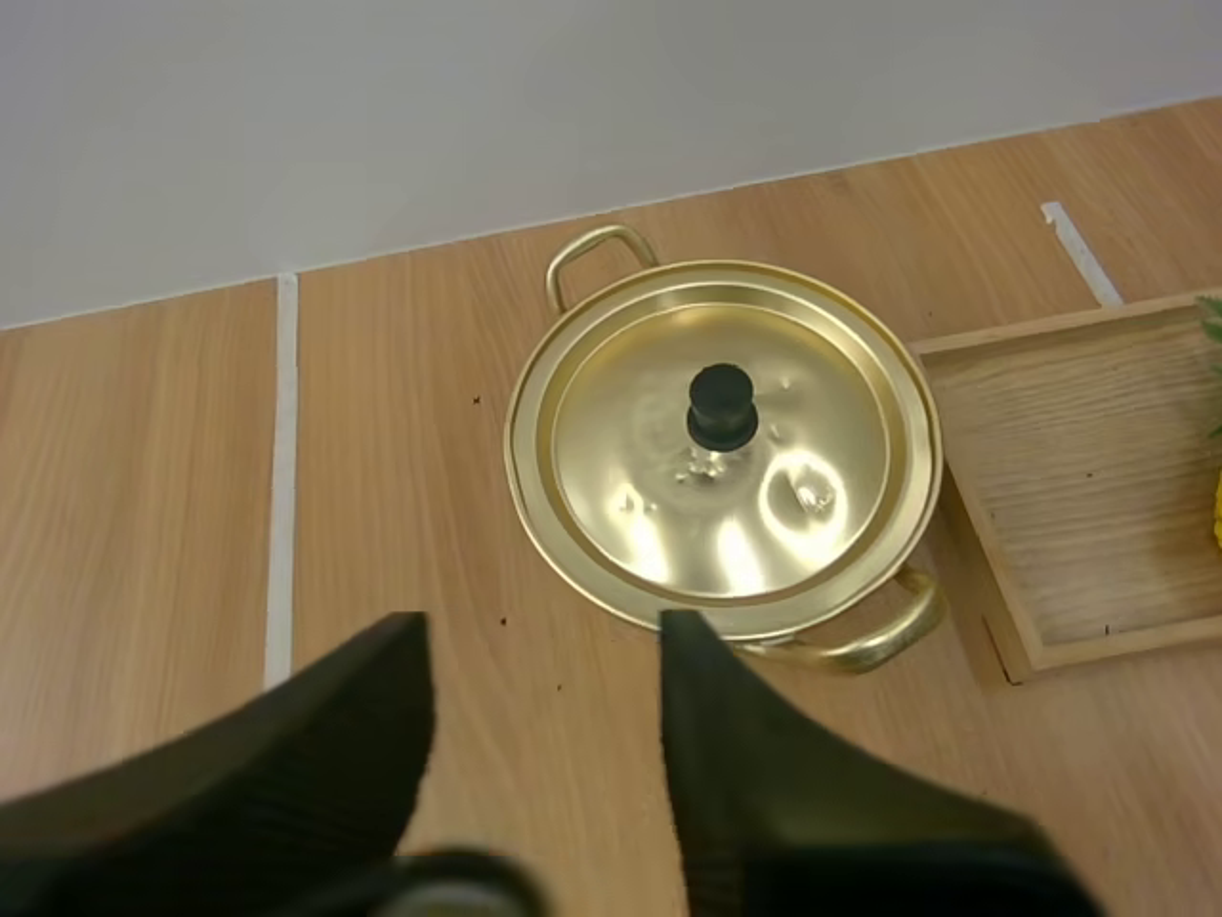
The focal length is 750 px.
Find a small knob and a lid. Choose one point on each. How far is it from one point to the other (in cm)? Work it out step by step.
Small knob: at (720, 405), depth ≈ 26.7 cm
Lid: at (764, 505), depth ≈ 27.6 cm
Difference across the image ≈ 4.0 cm
Depth difference = 27.6 - 26.7 = 0.9 cm
Straight-line distance = √(difference across the image² + depth difference²) = √(4.0² + 0.9²) = 4.1 cm
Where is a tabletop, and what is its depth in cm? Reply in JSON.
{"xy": [155, 480], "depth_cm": 38.7}
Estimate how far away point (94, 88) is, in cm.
32.8
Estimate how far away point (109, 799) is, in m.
0.06
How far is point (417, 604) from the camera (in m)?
0.35
